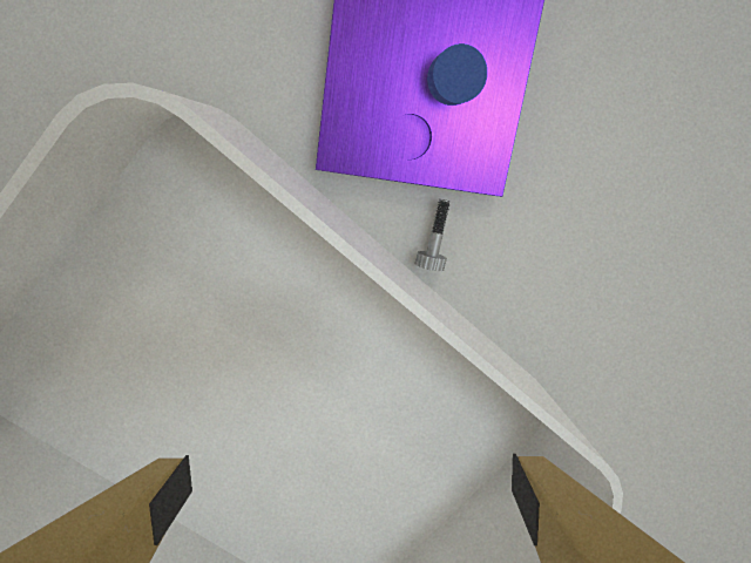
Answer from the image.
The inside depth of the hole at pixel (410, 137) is 0.5 cm.
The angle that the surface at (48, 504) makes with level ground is 90°.
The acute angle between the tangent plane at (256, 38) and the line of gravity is 90°.
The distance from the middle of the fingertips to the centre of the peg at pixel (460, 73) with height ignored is 11.1 cm.
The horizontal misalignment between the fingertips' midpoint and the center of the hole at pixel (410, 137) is 8.2 cm.
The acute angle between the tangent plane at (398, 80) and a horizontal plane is 0°.
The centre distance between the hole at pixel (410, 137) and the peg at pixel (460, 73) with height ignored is 3.0 cm.
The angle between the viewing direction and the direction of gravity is 17°.
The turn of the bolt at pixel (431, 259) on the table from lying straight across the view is 79°.
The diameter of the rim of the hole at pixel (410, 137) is 1.9 cm.
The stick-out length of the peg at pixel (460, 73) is 1.3 cm.
